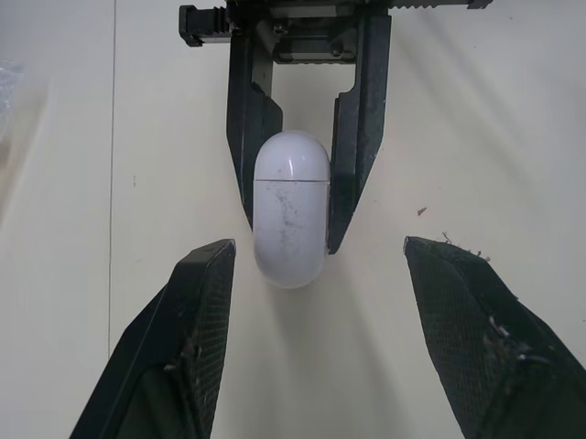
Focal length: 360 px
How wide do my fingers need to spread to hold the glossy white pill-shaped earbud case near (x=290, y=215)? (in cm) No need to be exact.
2 cm.
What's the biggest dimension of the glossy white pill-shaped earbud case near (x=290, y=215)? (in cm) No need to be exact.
5 cm.
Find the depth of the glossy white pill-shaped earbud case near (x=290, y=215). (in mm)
97 mm.
